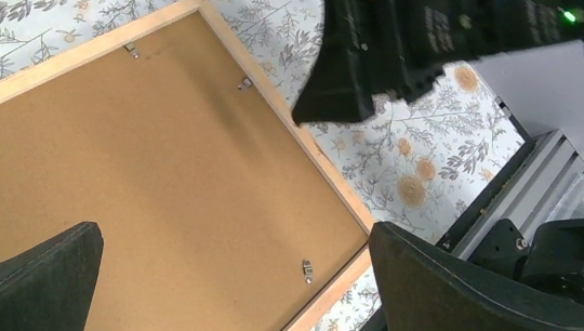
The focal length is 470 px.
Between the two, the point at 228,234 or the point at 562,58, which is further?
the point at 562,58

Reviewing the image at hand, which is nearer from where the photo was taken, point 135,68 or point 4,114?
point 4,114

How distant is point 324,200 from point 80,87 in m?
0.27

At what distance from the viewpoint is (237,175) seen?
1.517 ft

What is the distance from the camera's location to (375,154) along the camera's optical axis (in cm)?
55.7

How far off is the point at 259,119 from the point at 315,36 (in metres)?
0.15

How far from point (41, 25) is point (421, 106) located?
453mm

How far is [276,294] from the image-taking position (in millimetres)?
443

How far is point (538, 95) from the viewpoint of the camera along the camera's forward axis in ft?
2.41

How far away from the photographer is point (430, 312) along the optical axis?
0.11 metres

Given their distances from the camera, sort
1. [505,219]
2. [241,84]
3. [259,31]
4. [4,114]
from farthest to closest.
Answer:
[505,219]
[259,31]
[241,84]
[4,114]

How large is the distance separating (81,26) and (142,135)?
125 millimetres

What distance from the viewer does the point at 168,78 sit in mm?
460

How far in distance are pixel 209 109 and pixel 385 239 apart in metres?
0.36

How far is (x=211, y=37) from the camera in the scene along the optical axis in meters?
0.50

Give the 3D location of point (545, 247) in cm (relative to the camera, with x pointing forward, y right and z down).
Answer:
(47.1, 24.2, 7.9)

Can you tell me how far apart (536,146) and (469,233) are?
0.750 ft

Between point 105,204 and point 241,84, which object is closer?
point 105,204

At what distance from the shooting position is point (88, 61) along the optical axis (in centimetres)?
42.5

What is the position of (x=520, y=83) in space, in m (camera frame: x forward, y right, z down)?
(0.742, 0.344, -0.124)

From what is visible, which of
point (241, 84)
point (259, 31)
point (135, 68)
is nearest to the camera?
point (135, 68)

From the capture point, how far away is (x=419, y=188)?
1.876ft

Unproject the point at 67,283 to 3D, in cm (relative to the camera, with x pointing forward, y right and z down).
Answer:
(11.3, -5.7, 3.0)
